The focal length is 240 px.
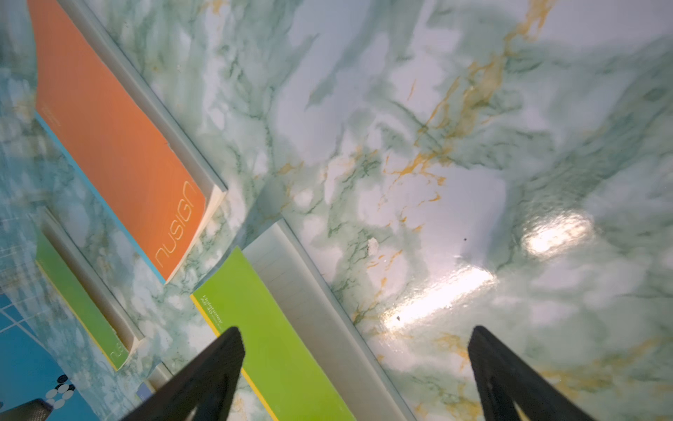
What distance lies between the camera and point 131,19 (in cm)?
15.8

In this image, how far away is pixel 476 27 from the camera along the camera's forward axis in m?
0.096

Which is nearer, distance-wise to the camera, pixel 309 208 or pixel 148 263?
pixel 309 208

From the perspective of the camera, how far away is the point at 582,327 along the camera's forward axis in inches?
4.29

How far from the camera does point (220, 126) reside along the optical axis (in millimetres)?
155

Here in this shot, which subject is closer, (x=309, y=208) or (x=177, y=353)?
(x=309, y=208)

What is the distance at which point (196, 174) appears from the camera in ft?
0.562

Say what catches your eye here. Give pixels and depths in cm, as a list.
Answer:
- orange notebook (117, 157): 19.6 cm

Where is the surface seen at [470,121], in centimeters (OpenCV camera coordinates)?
(5.5, -3.5, 10.5)

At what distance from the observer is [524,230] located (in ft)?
0.353

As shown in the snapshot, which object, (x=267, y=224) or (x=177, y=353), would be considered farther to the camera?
(x=177, y=353)

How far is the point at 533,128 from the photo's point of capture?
0.320 ft

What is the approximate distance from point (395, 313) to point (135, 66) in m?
0.238

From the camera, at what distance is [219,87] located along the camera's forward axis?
14.7cm

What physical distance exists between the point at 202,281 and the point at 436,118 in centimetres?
21.8

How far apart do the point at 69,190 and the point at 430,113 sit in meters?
0.363

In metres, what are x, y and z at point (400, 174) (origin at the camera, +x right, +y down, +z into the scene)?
(0.028, -0.016, 0.121)

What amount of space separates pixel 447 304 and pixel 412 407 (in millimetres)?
81
